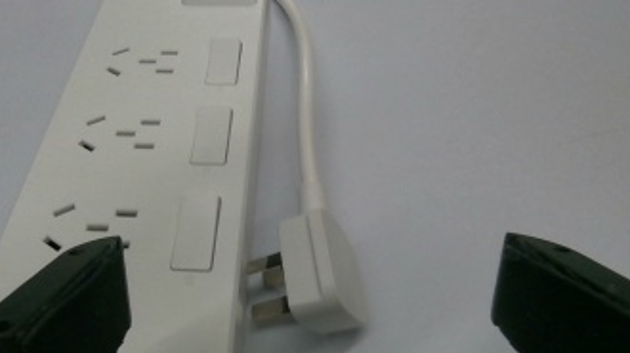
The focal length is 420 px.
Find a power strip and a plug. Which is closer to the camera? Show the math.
Power strip: at (144, 166), depth ≈ 15.9 cm
Plug: at (314, 268), depth ≈ 12.7 cm
Comparison: 12.7 < 15.9
Closer: plug
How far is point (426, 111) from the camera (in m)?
0.204
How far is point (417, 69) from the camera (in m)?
0.219
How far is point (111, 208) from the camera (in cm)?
15.0
